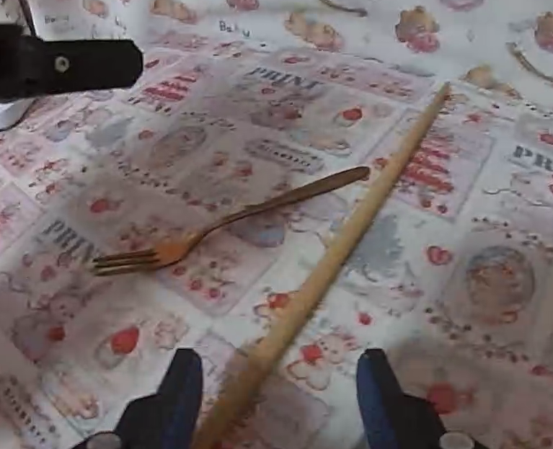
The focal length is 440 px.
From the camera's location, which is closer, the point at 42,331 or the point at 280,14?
the point at 42,331

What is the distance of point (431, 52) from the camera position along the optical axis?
0.254 meters

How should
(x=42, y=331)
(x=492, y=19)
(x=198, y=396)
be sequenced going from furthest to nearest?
(x=492, y=19), (x=42, y=331), (x=198, y=396)

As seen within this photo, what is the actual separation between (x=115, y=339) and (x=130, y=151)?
0.397ft

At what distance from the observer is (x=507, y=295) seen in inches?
5.78

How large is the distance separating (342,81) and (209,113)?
0.275 ft

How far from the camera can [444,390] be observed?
0.415 feet

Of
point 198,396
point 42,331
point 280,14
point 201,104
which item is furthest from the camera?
point 280,14

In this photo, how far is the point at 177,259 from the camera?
0.583 ft

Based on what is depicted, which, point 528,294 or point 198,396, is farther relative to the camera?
point 528,294

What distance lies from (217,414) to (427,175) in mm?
138

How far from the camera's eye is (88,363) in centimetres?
14.8

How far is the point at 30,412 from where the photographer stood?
134mm

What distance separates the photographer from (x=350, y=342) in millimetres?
143

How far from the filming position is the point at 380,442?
0.087m

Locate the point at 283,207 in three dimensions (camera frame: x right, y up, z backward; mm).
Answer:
(3, 7, -191)

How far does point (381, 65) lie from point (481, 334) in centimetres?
19.8

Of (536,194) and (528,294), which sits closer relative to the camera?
(528,294)

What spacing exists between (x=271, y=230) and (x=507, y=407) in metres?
0.114

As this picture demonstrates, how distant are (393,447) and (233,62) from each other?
28.0 centimetres

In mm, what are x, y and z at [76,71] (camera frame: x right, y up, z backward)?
(-65, 51, -129)

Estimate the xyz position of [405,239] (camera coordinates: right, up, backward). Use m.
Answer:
(0.051, -0.006, -0.171)

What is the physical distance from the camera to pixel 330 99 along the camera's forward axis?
0.249 metres
